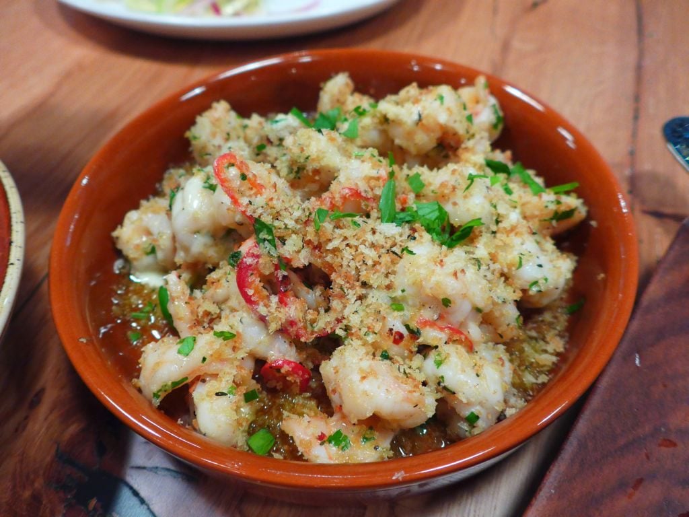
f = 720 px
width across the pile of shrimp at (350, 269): 130 mm
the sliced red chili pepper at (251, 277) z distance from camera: 206 mm
